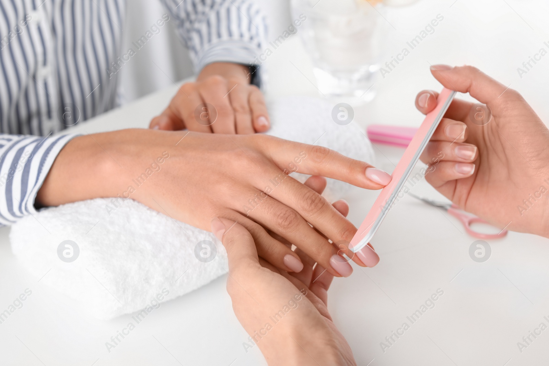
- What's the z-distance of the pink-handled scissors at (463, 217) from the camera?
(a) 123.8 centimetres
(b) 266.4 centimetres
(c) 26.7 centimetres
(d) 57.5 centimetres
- d
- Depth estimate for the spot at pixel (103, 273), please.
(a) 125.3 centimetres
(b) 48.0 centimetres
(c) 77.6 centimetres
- b
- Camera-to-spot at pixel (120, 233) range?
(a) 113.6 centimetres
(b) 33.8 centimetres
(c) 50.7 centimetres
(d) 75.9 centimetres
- c
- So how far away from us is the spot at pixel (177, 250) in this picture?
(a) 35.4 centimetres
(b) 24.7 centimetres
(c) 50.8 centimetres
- c
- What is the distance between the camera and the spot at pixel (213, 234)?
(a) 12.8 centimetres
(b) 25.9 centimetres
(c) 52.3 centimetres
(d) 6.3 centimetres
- c
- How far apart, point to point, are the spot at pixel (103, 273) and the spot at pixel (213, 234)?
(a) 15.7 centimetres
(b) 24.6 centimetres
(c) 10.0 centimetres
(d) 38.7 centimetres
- c
